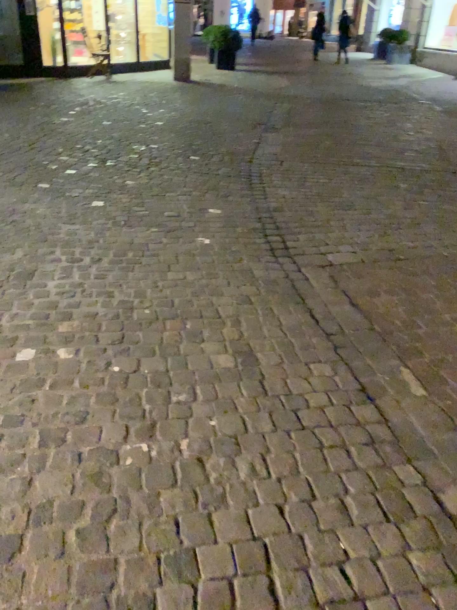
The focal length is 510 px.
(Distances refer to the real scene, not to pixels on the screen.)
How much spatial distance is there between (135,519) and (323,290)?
168 centimetres

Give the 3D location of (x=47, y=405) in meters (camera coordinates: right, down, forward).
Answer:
(-0.64, 0.38, 1.80)

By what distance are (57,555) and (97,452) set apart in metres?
0.36

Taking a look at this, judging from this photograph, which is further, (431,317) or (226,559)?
(431,317)

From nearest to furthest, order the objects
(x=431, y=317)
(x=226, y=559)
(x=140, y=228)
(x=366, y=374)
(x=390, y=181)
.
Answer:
(x=226, y=559), (x=366, y=374), (x=431, y=317), (x=140, y=228), (x=390, y=181)

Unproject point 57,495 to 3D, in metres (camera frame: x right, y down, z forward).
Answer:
(-0.50, 0.58, 1.48)

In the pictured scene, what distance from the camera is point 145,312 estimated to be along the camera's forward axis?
2.42m

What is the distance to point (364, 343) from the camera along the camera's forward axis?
92.4 inches

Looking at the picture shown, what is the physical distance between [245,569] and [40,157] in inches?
168

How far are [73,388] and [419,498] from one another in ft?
4.11

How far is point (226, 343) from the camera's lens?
226 cm

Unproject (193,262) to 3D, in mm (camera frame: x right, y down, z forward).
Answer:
(-204, -212, 2965)

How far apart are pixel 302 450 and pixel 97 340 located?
3.24 ft

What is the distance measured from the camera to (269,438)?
1771 millimetres

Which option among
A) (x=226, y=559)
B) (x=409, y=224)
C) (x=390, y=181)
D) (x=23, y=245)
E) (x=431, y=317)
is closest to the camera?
(x=226, y=559)

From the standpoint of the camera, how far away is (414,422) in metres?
1.92

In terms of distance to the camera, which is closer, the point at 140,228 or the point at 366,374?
the point at 366,374

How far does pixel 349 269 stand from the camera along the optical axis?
9.90 ft

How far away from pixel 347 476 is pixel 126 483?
27.9 inches

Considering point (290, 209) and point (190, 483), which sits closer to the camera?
point (190, 483)

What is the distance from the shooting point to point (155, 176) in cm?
438

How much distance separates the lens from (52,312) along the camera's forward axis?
234 centimetres

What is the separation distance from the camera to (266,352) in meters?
2.23
